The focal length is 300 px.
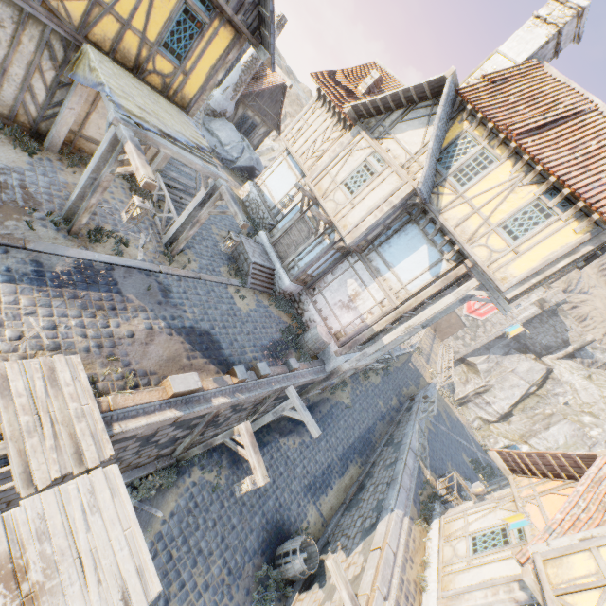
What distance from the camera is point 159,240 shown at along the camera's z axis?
9.80 m

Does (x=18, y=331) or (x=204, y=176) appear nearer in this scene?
(x=18, y=331)

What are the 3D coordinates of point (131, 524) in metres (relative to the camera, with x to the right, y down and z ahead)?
(-2.68, 3.44, 4.72)

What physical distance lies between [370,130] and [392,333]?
26.7ft

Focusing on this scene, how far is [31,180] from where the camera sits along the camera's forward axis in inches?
298

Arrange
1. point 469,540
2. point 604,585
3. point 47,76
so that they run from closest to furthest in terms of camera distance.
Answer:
point 604,585 < point 47,76 < point 469,540

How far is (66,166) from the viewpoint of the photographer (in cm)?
879

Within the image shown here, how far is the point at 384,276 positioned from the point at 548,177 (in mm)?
5729

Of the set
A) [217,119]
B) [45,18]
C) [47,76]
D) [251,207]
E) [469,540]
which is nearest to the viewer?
[45,18]

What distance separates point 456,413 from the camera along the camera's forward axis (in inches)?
993

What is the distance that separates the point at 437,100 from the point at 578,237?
6.47m

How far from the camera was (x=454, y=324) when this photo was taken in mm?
42062

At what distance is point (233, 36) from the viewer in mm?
8773

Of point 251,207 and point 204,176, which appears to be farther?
point 251,207

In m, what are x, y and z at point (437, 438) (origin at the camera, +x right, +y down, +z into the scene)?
(8.04, 8.10, 18.06)

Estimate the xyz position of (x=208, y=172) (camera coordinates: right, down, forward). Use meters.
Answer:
(-2.62, -3.63, 8.44)

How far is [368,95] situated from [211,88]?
842 cm

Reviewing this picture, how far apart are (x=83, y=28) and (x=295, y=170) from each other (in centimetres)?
1021

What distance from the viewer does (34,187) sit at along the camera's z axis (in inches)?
295

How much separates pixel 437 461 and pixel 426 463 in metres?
1.80

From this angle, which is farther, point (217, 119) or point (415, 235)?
point (217, 119)

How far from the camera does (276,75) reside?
21.4 m

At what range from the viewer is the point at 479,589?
27.0 feet
